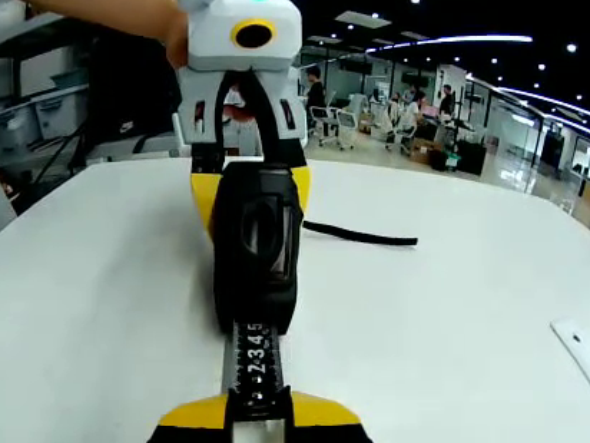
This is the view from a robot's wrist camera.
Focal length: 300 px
- depth at the spot at (370, 85): 18 feet
- viewer distance to the spot at (371, 73): 18 feet
- the spot at (348, 86) or the spot at (441, 297) farther away: the spot at (348, 86)
